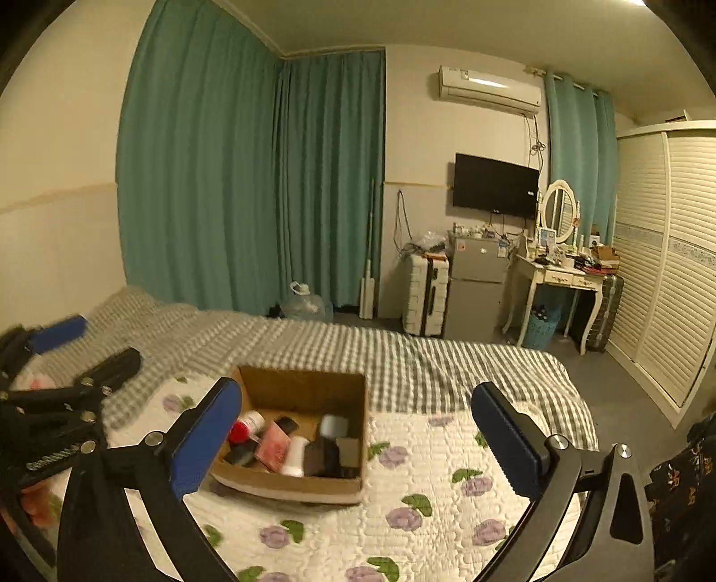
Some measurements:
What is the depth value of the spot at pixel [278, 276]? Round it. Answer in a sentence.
It's 246 centimetres away.

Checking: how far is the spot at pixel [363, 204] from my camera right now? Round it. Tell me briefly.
Around 222 centimetres.

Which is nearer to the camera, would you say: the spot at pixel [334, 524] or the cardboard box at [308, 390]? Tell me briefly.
The spot at pixel [334, 524], it seems.

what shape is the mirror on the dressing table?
oval

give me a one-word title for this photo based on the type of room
bedroom

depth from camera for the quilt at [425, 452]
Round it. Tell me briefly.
39 centimetres, roughly.

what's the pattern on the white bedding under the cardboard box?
purple flowers with green leaves

